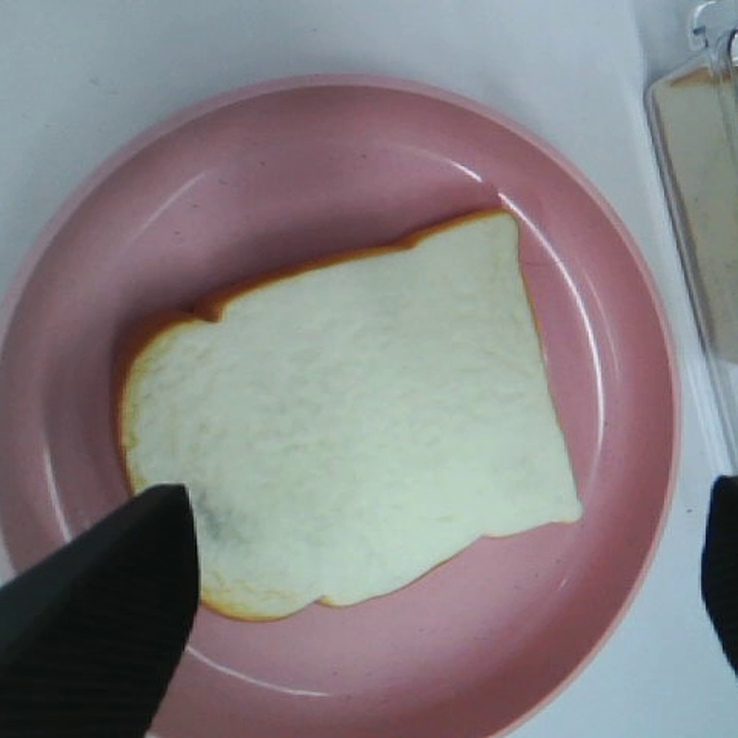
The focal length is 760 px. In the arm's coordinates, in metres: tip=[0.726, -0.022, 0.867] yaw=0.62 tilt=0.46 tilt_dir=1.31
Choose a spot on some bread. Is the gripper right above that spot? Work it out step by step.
Bread: at (354, 423)
Going straight down, the gripper lands at: (315, 418)
Error right in the picture ≈ 0.011 m
Error up in the picture ≈ -0.002 m
Picture right, in the arm's axes = (cos(yaw), sin(yaw)) = (cos(0.62), sin(0.62)) = (0.814, 0.581)
Picture up, in the arm's axes = (-sin(yaw), cos(yaw)) = (-0.581, 0.814)
Move = error right × picture right + error up × picture up = 0.011 × (0.814, 0.581) + (-0.002) × (-0.581, 0.814) = (0.010, 0.005) m
Goal = tip + move = (0.726, -0.022) + (0.010, 0.005) = (0.736, -0.017) m
Length of the move = √(0.010² + 0.005²) = 0.011 m
Lined up (within 0.02 m)? 0.011 < 0.02, so yes
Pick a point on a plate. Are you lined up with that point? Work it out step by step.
Plate: at (283, 172)
Going straight down, the gripper lands at: (315, 418)
Error right in the picture ≈ -0.005 m
Error up in the picture ≈ 0.071 m
Picture right, in the arm's axes = (cos(yaw), sin(yaw)) = (cos(0.62), sin(0.62)) = (0.814, 0.581)
Picture up, in the arm's axes = (-sin(yaw), cos(yaw)) = (-0.581, 0.814)
Move = error right × picture right + error up × picture up = -0.005 × (0.814, 0.581) + 0.071 × (-0.581, 0.814) = (-0.045, 0.055) m
Goal = tip + move = (0.726, -0.022) + (-0.045, 0.055) = (0.681, 0.033) m
Length of the move = √((-0.045)² + 0.055²) = 0.071 m
Lined up (within 0.02 m)? 0.071 ≥ 0.02, so no
